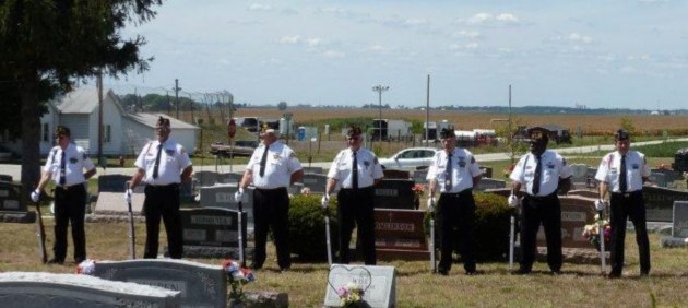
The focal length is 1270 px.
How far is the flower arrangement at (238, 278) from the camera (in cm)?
1086.7
